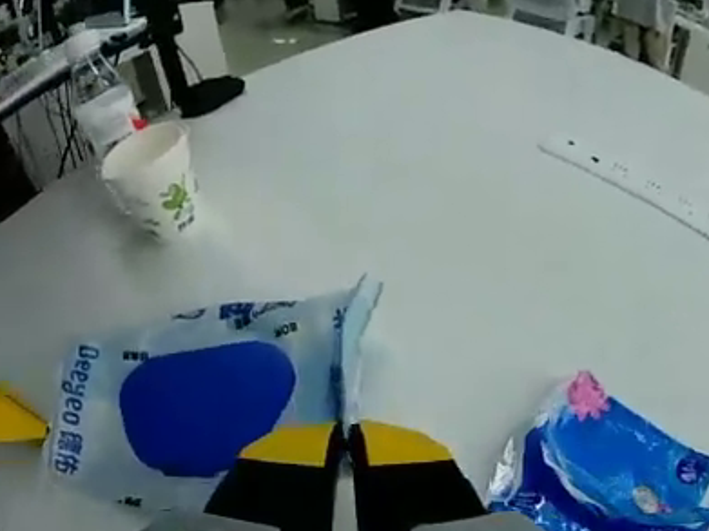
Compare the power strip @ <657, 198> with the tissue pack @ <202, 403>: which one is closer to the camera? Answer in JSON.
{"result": "tissue pack"}
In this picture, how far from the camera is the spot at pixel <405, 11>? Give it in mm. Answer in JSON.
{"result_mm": 2414}
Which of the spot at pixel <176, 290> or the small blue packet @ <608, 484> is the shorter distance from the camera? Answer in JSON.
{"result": "small blue packet @ <608, 484>"}
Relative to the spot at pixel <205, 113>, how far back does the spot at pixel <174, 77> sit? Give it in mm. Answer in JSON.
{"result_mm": 88}
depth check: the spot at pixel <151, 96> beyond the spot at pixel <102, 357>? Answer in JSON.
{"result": true}
